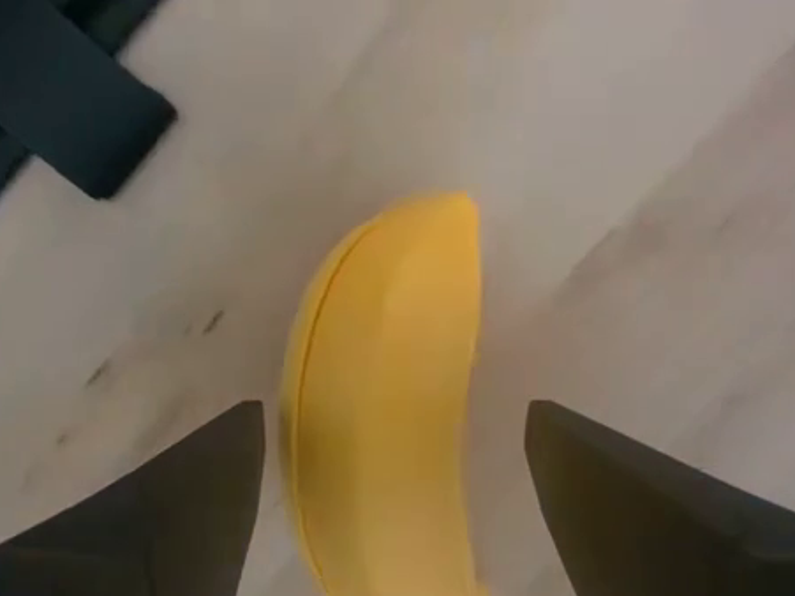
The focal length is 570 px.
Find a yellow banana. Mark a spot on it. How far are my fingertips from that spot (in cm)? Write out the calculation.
Where the fingertips would meet: pixel (405, 418), depth ≈ 10.9 cm
Yellow banana: pixel (386, 323), depth ≈ 9.6 cm
Forward = object depth - fingertip depth = 9.6 - 10.9 = -1.3 cm
Right of the fingertips ≈ -0.4 cm
Down from the fingertips ≈ -1.8 cm
Total distance = √(forward² + right² + down²) = √((-1.3)² + (-0.4)² + (-1.8)²) = 2.3 cm
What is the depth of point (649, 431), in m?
0.132
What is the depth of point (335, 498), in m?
0.100
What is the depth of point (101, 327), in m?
0.128
